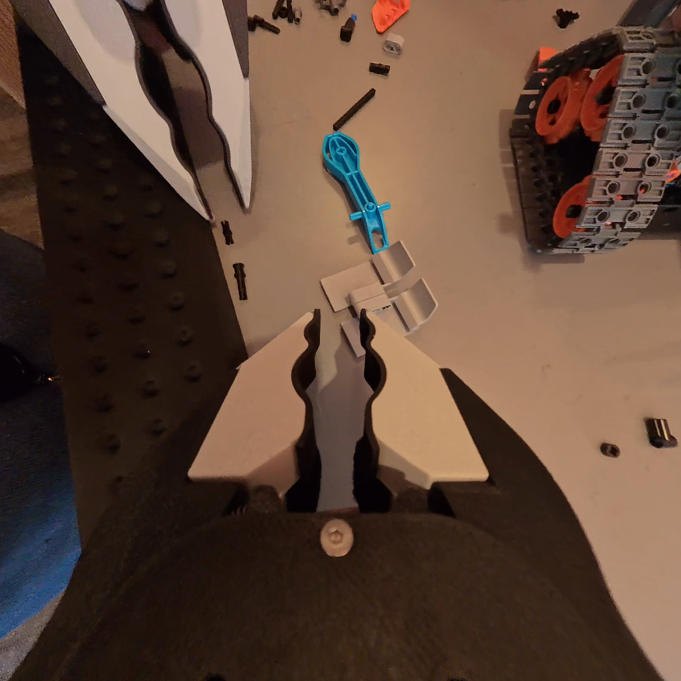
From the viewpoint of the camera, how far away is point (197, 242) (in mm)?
180

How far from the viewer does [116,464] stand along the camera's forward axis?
5.73 inches

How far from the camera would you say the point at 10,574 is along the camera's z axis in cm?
15.7

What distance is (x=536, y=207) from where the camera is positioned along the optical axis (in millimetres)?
197

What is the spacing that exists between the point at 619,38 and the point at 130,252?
0.895ft

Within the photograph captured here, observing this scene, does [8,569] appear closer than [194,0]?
No

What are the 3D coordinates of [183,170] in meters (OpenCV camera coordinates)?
(-0.088, -0.096, 0.161)

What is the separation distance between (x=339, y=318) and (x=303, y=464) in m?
0.120

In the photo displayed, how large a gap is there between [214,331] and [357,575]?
148 mm

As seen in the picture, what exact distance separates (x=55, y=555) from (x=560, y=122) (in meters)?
0.422

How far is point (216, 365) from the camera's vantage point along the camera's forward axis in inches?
6.26

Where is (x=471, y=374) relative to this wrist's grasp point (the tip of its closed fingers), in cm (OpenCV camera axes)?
(8.0, 3.5, 2.2)

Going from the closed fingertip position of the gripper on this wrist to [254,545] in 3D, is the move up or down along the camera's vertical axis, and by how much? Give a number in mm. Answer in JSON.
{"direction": "down", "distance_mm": 49}

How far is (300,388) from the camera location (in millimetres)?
90

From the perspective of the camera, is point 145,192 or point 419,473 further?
point 145,192

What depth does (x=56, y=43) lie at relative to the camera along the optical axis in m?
0.120

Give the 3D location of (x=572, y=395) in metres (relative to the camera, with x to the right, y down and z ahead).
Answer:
(0.139, 0.033, 0.171)

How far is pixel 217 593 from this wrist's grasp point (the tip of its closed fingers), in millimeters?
123

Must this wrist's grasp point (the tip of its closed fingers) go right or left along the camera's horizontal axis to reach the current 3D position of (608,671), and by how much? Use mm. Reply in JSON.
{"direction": "right", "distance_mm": 34}

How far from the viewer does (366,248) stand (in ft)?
0.640

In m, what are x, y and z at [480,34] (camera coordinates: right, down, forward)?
(0.117, -0.255, 0.238)

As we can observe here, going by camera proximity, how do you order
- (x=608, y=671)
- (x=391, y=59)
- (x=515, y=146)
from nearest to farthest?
(x=608, y=671)
(x=515, y=146)
(x=391, y=59)

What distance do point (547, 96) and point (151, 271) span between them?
0.281m

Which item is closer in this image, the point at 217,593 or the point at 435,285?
the point at 217,593

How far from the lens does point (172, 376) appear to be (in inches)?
6.15

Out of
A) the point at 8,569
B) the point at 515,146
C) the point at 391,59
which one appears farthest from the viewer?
the point at 391,59

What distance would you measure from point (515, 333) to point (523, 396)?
0.128ft
